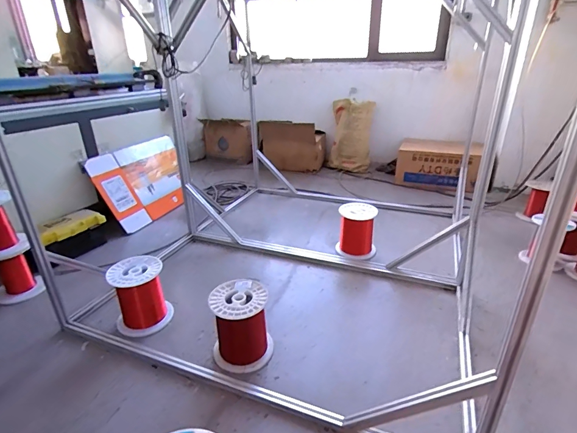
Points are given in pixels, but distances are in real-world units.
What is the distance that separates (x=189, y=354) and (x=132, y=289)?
1.023 feet

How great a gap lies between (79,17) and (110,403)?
7.216 ft

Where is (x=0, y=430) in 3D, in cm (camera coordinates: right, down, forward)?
(-83.5, 62.1, 100.6)

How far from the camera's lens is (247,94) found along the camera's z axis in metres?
2.310

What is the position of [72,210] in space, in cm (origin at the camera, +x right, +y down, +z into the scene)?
(-124.9, -3.6, 200.7)

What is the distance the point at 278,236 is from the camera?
2.040 metres

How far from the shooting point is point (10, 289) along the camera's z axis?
4.939ft

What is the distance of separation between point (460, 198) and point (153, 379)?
5.844 ft

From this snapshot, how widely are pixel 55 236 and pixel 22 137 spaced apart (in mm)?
487

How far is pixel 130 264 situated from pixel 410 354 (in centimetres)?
109.4

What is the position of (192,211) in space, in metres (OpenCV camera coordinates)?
(-0.555, -0.029, 1.995)

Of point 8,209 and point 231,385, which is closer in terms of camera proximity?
point 231,385

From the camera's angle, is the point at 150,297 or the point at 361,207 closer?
the point at 150,297

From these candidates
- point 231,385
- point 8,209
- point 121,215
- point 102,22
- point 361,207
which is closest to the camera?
point 231,385

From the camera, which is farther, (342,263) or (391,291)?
(342,263)

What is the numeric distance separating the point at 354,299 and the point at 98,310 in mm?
1072

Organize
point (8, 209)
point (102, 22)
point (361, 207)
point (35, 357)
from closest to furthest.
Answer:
point (35, 357) < point (8, 209) < point (361, 207) < point (102, 22)

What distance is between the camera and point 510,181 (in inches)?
89.80

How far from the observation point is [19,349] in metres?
1.245

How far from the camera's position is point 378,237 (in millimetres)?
1912

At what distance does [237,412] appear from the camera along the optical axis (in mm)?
1017

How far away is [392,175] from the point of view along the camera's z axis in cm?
280.6

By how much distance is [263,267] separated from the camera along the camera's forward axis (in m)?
1.710
